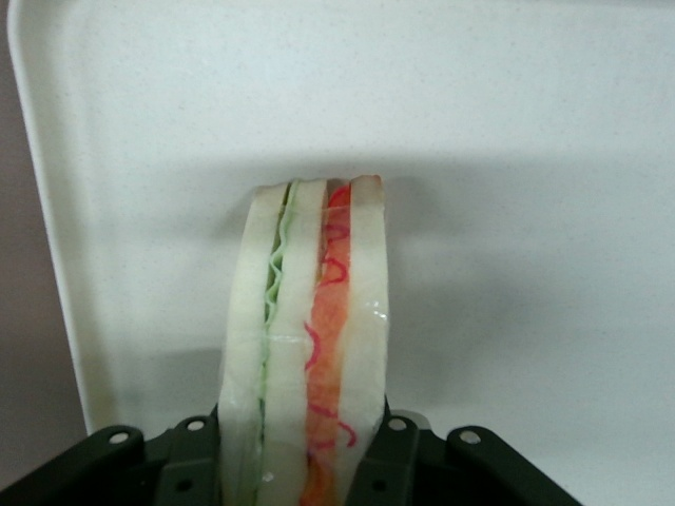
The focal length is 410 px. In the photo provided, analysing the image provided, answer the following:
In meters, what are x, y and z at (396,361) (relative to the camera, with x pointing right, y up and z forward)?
(0.025, -0.046, 0.183)

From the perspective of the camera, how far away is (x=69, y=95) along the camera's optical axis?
0.141m

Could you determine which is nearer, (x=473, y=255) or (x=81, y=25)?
(x=81, y=25)

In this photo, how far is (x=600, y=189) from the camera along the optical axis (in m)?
0.165

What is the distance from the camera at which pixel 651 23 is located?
0.147m

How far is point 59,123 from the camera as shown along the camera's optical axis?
14.4 cm

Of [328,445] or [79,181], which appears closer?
[328,445]

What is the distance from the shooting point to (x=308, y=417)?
105mm

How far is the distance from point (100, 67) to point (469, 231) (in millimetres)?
147

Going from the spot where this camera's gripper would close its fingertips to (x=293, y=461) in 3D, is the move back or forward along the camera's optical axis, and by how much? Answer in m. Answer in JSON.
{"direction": "back", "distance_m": 0.061}

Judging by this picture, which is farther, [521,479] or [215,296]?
[215,296]

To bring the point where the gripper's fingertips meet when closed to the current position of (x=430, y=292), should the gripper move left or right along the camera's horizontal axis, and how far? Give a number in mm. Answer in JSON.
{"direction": "right", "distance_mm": 50}

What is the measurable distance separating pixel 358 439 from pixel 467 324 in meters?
0.094

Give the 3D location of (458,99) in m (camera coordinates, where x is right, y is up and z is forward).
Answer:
(0.043, 0.059, 0.150)

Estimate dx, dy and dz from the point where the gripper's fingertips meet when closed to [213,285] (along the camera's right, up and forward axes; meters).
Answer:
(-0.039, 0.042, 0.002)

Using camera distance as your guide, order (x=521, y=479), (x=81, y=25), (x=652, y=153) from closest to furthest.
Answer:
(x=521, y=479), (x=81, y=25), (x=652, y=153)

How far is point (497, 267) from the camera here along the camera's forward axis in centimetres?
17.2

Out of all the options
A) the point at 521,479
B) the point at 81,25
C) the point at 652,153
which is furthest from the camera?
the point at 652,153

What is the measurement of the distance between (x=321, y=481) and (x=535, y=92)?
0.150 meters

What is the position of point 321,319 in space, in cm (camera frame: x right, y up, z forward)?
(-0.5, -1.7, 11.3)

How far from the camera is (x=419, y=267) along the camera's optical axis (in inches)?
6.67

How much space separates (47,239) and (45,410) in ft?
0.265

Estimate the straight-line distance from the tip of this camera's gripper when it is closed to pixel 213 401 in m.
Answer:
0.050

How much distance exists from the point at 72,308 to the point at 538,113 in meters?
0.200

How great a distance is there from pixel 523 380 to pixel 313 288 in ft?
0.419

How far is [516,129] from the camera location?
0.156 metres

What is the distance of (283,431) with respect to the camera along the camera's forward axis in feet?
0.344
